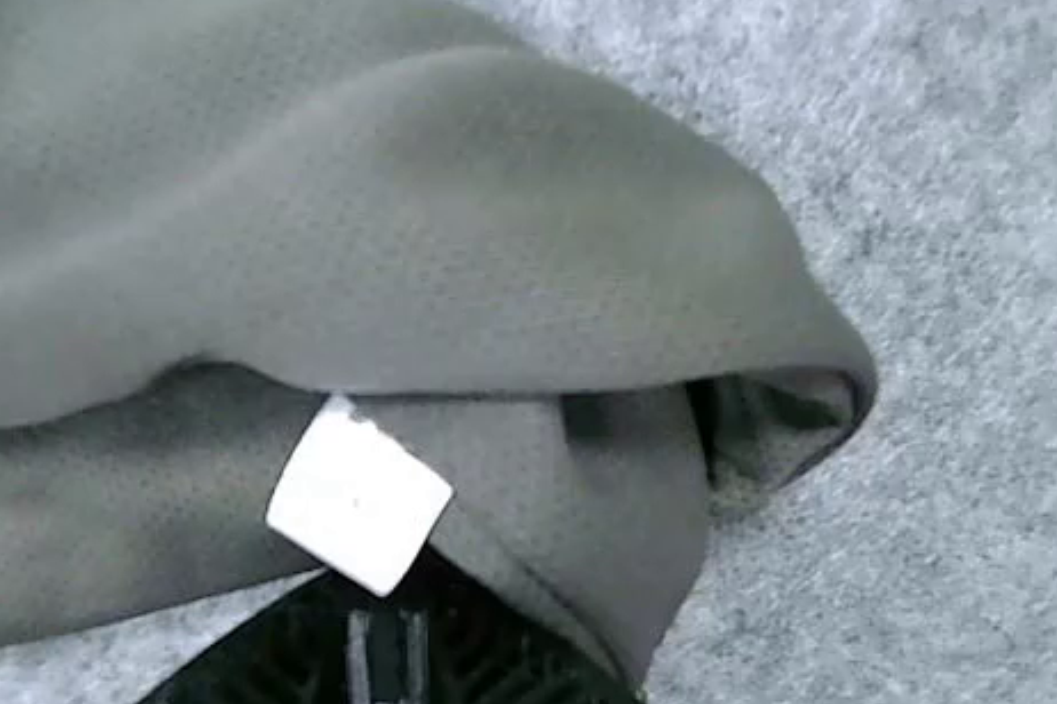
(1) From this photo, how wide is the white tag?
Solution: 2.1 cm
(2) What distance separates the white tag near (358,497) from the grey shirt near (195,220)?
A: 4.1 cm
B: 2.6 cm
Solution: A
